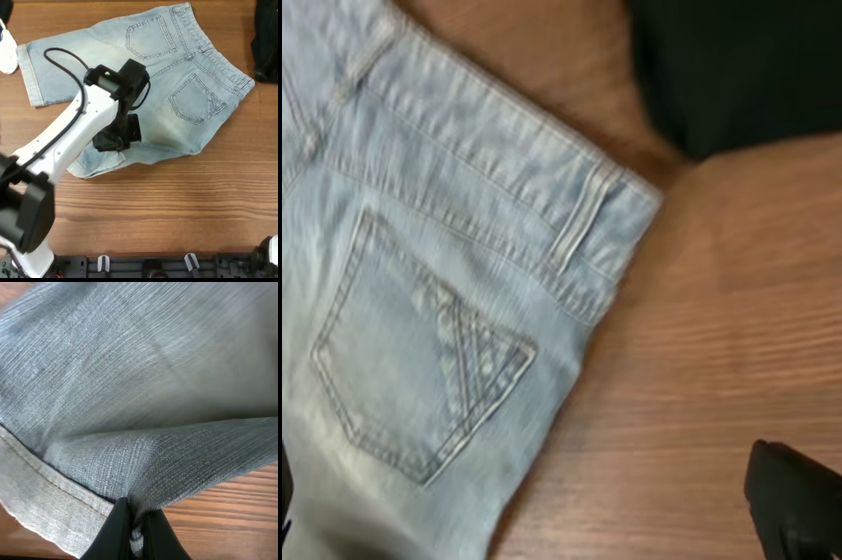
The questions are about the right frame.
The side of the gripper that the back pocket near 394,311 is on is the left.
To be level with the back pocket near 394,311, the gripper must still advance 19.4 cm.
